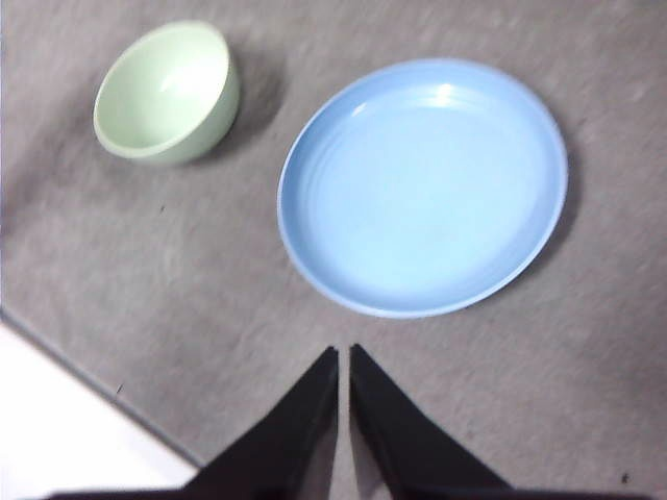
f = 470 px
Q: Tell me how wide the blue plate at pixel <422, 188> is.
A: ~20.0 cm
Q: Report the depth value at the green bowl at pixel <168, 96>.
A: ~46.3 cm
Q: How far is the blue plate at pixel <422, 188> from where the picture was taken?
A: ~34.8 cm
